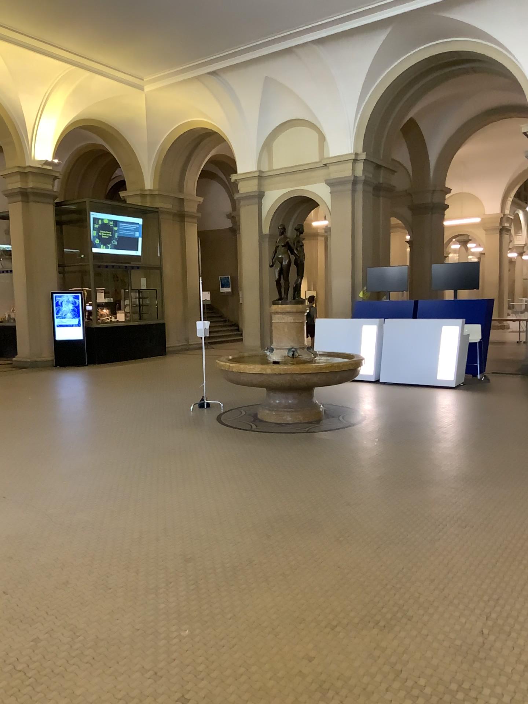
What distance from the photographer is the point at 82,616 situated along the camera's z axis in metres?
2.94

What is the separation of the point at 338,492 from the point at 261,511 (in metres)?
0.72

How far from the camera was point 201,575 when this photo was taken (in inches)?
132

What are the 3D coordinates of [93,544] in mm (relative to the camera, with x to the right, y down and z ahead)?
(-1097, 1297, 3785)

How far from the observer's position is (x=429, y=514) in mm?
4191

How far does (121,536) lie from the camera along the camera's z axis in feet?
12.8

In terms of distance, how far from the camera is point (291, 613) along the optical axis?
2.93 metres

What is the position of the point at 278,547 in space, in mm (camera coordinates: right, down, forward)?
(94, 1287, 3707)

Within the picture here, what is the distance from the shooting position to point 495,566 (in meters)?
3.38

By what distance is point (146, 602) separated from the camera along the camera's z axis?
10.1 feet

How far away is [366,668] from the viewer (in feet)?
8.21

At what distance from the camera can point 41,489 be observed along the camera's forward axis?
479 centimetres

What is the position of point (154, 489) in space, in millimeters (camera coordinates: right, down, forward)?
(-898, 1198, 4820)

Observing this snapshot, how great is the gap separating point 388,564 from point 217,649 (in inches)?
48.7
